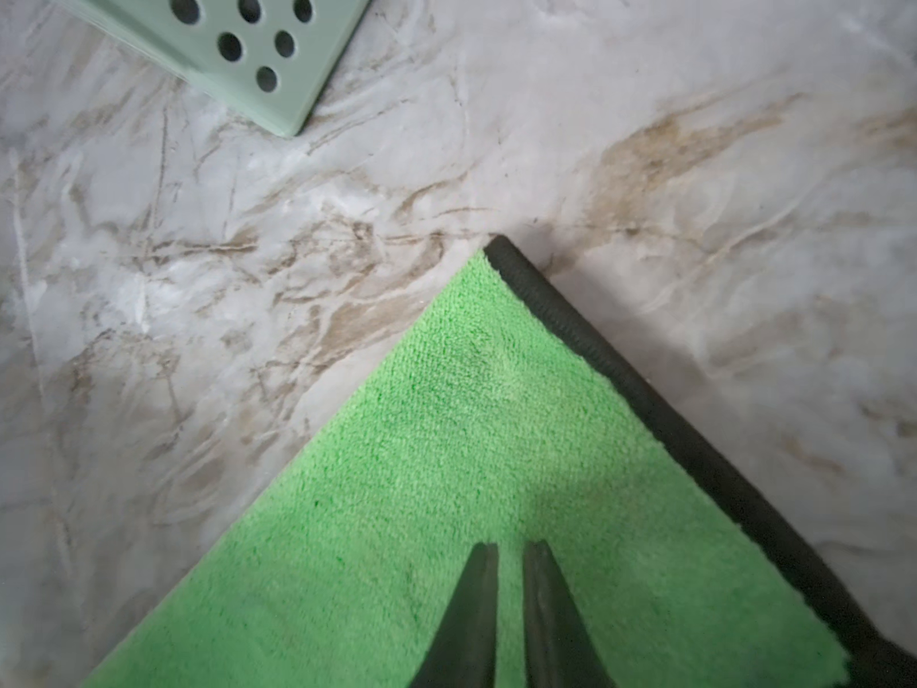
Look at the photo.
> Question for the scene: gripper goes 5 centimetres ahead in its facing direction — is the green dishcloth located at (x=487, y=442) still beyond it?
nope
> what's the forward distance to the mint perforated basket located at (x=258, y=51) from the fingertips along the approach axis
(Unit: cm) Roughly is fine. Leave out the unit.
11
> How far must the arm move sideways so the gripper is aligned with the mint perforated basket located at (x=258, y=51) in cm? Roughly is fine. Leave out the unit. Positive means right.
-10
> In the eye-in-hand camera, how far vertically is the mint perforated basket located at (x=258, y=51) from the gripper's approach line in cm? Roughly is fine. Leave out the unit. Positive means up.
+11
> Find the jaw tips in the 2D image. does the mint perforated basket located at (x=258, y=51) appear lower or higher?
higher
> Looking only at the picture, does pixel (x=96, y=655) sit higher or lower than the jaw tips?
lower
